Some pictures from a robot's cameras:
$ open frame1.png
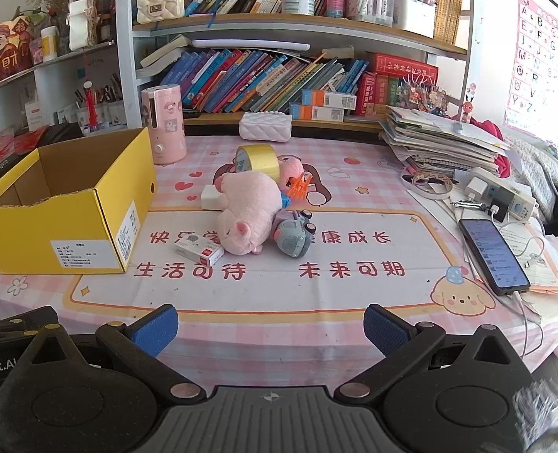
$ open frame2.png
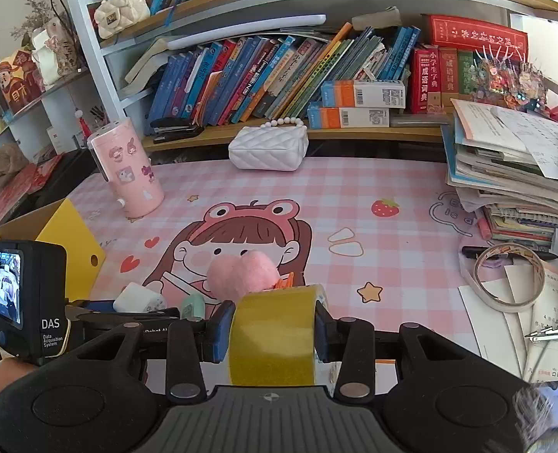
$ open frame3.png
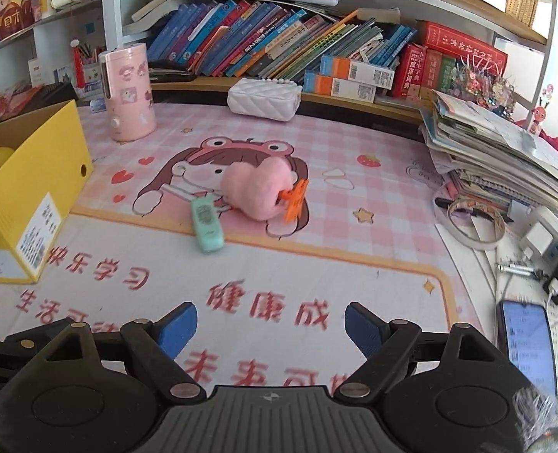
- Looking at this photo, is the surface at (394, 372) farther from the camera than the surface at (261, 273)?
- No.
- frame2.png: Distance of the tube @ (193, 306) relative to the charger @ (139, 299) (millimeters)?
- Approx. 67 mm.
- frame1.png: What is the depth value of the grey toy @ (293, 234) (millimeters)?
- Approx. 326 mm.
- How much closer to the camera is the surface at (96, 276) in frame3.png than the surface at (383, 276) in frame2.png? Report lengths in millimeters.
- 53 mm.
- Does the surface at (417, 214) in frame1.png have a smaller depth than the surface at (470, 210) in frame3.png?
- No.
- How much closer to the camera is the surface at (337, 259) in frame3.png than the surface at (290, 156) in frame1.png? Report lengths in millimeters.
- 349 mm.
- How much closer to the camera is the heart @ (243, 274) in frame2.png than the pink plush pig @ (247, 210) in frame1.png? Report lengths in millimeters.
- 80 mm.
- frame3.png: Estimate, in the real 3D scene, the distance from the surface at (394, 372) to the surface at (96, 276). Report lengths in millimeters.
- Approx. 265 mm.
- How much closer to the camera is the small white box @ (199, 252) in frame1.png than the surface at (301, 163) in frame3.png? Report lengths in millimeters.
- 68 mm.
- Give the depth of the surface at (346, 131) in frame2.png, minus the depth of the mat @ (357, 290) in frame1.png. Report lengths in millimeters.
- 170 mm.
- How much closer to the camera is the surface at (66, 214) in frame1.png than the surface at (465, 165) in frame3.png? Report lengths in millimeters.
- 100 mm.
